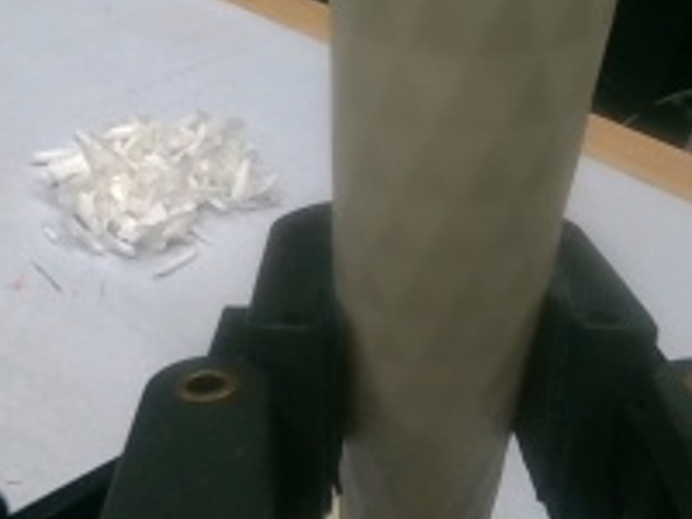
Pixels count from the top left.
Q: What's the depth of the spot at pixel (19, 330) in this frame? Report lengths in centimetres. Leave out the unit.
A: 30.9
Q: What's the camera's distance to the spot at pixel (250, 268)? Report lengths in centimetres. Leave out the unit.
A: 35.4
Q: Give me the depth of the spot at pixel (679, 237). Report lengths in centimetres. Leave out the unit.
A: 41.0
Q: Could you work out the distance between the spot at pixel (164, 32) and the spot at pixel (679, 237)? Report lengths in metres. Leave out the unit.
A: 0.371
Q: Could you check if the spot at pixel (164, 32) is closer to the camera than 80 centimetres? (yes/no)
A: Yes
